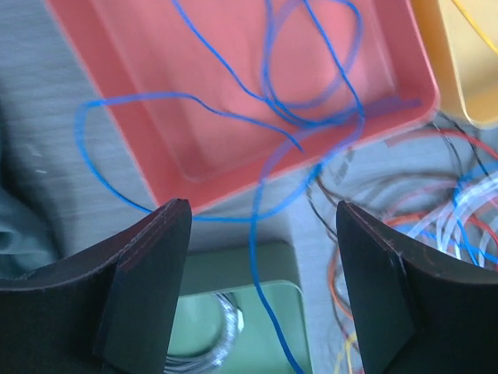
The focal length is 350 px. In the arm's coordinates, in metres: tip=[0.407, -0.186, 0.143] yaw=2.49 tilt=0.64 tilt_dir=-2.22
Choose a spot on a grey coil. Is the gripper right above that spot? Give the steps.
Grey coil: pixel (212, 358)
Going straight down, the gripper lands at: (264, 148)
Gap right in the picture ≈ -0.048 m
Gap up in the picture ≈ -0.193 m
Picture right, in the arm's axes = (cos(yaw), sin(yaw)) = (cos(2.49), sin(2.49)) = (-0.795, 0.606)
Picture up, in the arm's axes = (-sin(yaw), cos(yaw)) = (-0.606, -0.795)
Move = gap right × picture right + gap up × picture up = -0.048 × (-0.795, 0.606) + (-0.193) × (-0.606, -0.795) = (0.155, 0.124) m
New position = tip + move = (0.407, -0.186) + (0.155, 0.124) = (0.562, -0.062) m
Distance to move = √(0.155² + 0.124²) = 0.198 m
Lined up (within 0.02 m)? 0.198 ≥ 0.02, so no
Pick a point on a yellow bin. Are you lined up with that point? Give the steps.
Yellow bin: pixel (485, 93)
Going straight down, the gripper lands at: (264, 148)
Gap right in the picture ≈ 0.160 m
Gap up in the picture ≈ 0.042 m
Picture right, in the arm's axes = (cos(yaw), sin(yaw)) = (cos(2.49), sin(2.49)) = (-0.795, 0.606)
Picture up, in the arm's axes = (-sin(yaw), cos(yaw)) = (-0.606, -0.795)
Move = gap right × picture right + gap up × picture up = 0.160 × (-0.795, 0.606) + 0.042 × (-0.606, -0.795) = (-0.153, 0.064) m
New position = tip + move = (0.407, -0.186) + (-0.153, 0.064) = (0.254, -0.122) m
Distance to move = √((-0.153)² + 0.064²) = 0.166 m
Lined up (within 0.02 m)? 0.166 ≥ 0.02, so no
